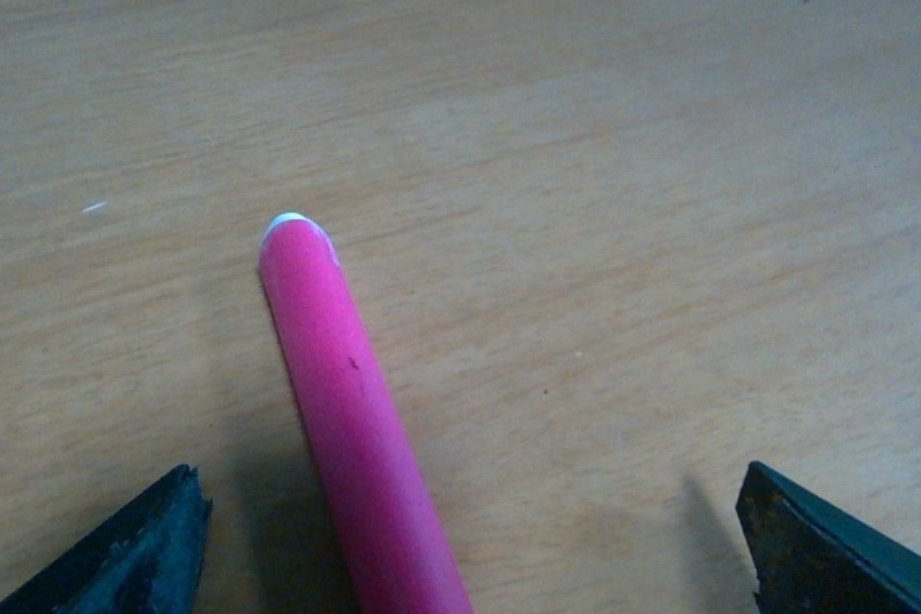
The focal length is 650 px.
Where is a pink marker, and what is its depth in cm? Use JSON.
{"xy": [372, 489], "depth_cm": 9.7}
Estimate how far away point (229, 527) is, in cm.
10.7
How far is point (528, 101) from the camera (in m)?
0.18
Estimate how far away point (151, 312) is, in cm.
13.1
